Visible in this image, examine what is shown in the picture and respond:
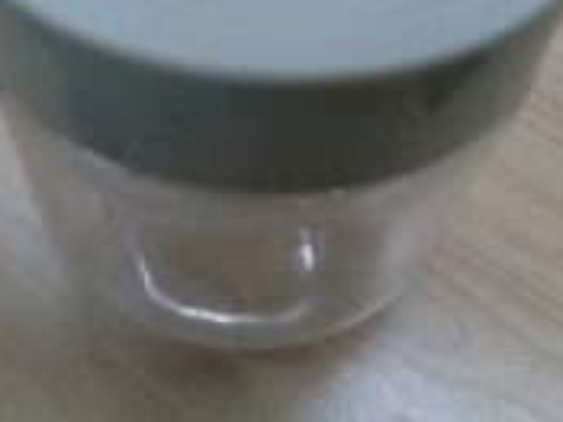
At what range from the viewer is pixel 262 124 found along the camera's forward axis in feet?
0.234

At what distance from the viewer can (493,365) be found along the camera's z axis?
0.467 ft

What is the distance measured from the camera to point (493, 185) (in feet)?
0.540

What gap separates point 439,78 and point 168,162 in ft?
0.098

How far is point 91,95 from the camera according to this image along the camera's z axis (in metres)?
0.073

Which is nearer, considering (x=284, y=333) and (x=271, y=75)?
(x=271, y=75)

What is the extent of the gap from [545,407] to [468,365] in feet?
0.053

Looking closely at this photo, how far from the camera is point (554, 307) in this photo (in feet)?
0.493

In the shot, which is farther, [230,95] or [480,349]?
[480,349]

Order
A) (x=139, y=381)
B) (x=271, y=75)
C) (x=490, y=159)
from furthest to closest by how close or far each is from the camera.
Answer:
1. (x=490, y=159)
2. (x=139, y=381)
3. (x=271, y=75)

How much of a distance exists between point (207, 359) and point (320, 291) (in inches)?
1.04

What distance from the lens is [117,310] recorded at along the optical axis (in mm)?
141

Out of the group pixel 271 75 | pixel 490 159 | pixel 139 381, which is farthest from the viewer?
pixel 490 159

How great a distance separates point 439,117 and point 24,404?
0.096m

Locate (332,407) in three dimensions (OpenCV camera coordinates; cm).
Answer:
(1.0, 3.8, 13.5)

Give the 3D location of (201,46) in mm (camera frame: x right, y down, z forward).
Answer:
(-8, -16, 68)

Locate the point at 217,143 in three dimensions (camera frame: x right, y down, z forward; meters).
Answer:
(-0.007, -0.007, 0.074)

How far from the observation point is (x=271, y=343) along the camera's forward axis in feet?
0.456

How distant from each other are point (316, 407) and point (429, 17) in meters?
0.085

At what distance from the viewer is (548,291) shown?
0.498 feet

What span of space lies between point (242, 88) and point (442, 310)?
9.3 centimetres

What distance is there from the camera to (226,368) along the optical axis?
0.137 metres

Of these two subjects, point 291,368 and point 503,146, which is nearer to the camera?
point 291,368
